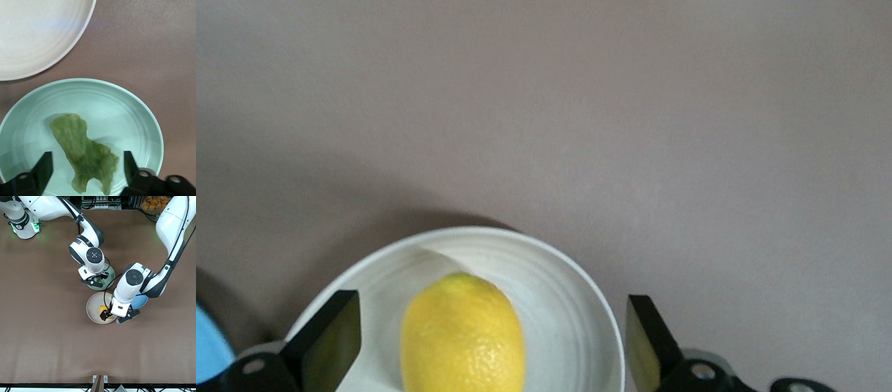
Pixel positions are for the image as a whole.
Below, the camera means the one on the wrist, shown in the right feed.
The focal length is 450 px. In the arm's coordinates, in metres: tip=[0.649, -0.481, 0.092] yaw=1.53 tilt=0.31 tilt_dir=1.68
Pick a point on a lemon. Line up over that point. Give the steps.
Lemon: pixel (464, 346)
Going straight down, the gripper lands at: (467, 272)
Gap right in the picture ≈ -0.007 m
Gap up in the picture ≈ -0.024 m
Picture right, in the arm's axes = (cos(yaw), sin(yaw)) = (cos(1.53), sin(1.53)) = (0.041, 0.999)
Picture up, in the arm's axes = (-sin(yaw), cos(yaw)) = (-0.999, 0.041)
Move = gap right * picture right + gap up * picture up = -0.007 * (0.041, 0.999) + (-0.024) * (-0.999, 0.041) = (0.024, -0.008) m
New position = tip + move = (0.649, -0.481) + (0.024, -0.008) = (0.673, -0.489) m
Distance to move = sqrt(0.024^2 + (-0.008)^2) = 0.025 m
Lined up before moving (within 0.02 m)? 0.025 >= 0.02, so no
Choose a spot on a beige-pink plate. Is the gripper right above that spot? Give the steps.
Beige-pink plate: pixel (577, 316)
Going straight down, the gripper lands at: (467, 272)
Gap right in the picture ≈ 0.069 m
Gap up in the picture ≈ -0.043 m
Picture right, in the arm's axes = (cos(yaw), sin(yaw)) = (cos(1.53), sin(1.53)) = (0.041, 0.999)
Picture up, in the arm's axes = (-sin(yaw), cos(yaw)) = (-0.999, 0.041)
Move = gap right * picture right + gap up * picture up = 0.069 * (0.041, 0.999) + (-0.043) * (-0.999, 0.041) = (0.046, 0.067) m
New position = tip + move = (0.649, -0.481) + (0.046, 0.067) = (0.695, -0.414) m
Distance to move = sqrt(0.046^2 + 0.067^2) = 0.081 m
Lined up (within 0.02 m)? 0.081 >= 0.02, so no
